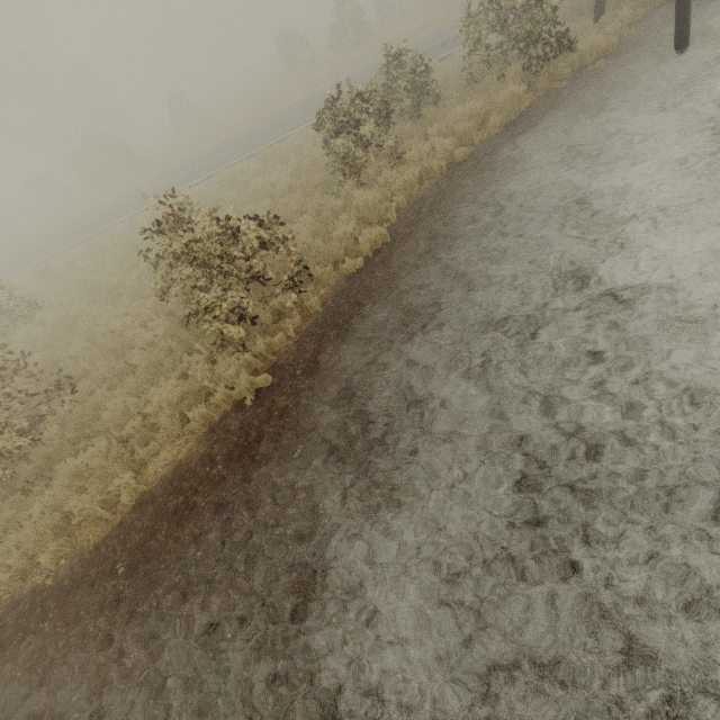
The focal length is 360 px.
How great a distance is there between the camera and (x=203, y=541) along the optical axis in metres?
4.55

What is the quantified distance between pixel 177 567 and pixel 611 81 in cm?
1316

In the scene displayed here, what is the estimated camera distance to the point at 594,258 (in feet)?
17.5

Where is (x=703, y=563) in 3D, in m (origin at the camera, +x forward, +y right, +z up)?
(2.88, 2.74, -1.62)

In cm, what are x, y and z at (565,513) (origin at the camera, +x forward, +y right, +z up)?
(340, 194, -145)

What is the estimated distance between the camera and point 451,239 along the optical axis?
688 cm

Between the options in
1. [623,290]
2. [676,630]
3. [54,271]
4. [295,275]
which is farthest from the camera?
[54,271]

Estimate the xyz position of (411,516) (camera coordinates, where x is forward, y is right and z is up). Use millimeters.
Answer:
(3859, 549, -1682)

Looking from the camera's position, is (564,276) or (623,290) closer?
(623,290)

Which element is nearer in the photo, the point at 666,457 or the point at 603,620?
the point at 603,620

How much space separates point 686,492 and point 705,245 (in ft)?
11.7

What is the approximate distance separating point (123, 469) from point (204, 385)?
174 cm

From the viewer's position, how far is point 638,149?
262 inches

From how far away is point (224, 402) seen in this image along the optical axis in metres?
5.88

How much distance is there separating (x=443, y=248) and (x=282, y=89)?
88.3 ft

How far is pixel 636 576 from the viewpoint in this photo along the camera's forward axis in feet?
9.71

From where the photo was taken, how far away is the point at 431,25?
22109 millimetres

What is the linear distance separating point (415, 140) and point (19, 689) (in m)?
12.3

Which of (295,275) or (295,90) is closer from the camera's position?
(295,275)

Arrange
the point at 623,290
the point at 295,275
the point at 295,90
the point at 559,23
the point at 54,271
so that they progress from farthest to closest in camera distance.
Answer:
1. the point at 295,90
2. the point at 54,271
3. the point at 559,23
4. the point at 295,275
5. the point at 623,290

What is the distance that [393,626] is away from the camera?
130 inches

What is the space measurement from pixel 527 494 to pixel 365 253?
5.54 meters

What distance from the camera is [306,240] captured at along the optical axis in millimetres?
8023
